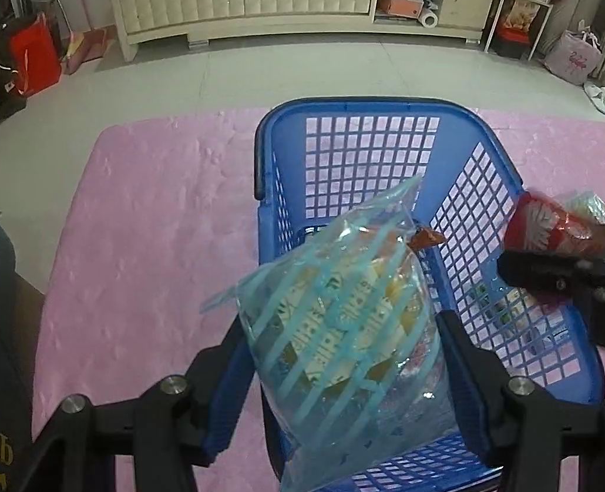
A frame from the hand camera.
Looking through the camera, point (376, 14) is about 135.9 cm away.
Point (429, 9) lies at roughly 131.6 cm from the camera.
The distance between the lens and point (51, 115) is 118.5 cm.
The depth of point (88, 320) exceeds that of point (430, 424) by 20.1 cm.
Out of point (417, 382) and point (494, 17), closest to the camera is point (417, 382).
